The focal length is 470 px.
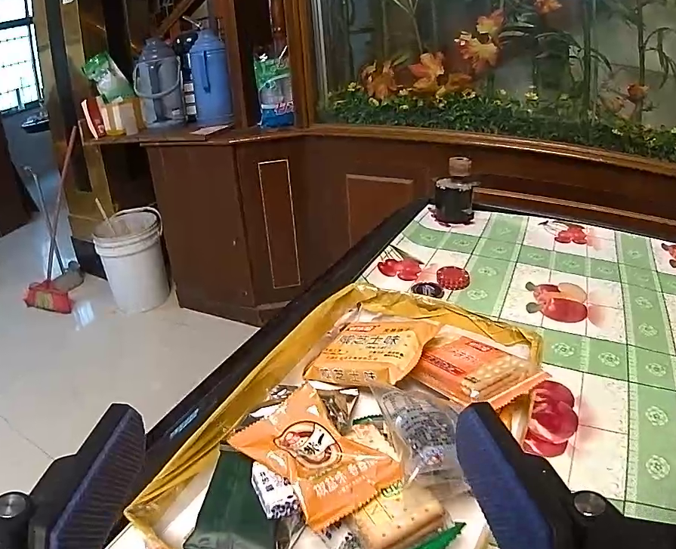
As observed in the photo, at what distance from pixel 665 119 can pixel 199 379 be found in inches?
67.89

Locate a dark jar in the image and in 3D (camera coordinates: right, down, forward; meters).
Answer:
[455, 192], at (0.173, -0.121, 0.666)

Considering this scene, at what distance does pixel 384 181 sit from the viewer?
4.807 feet

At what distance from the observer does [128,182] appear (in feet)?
6.50

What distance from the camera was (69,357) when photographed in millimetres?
1632

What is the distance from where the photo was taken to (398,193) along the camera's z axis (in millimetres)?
1464

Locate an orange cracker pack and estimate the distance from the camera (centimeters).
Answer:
[473, 365], 33.0 centimeters

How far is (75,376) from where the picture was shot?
5.008ft

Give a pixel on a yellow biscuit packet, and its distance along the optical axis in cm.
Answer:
[371,354], 36.0 cm

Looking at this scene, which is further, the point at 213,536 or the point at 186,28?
the point at 186,28

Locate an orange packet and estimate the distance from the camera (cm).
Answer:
(315,460), 24.8 cm

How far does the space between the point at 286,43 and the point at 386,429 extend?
1.41m

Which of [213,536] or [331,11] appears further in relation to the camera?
[331,11]

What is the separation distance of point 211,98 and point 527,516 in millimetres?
1706

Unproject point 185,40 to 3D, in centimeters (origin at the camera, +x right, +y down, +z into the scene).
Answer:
(-57.0, -90.8, 156.6)

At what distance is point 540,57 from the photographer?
1.16 metres

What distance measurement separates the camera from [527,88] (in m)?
1.24

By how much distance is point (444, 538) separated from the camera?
0.729ft

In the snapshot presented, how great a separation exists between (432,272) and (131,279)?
5.343 feet

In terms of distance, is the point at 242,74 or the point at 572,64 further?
the point at 242,74

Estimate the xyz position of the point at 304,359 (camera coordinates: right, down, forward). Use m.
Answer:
(-0.028, 0.071, 0.382)
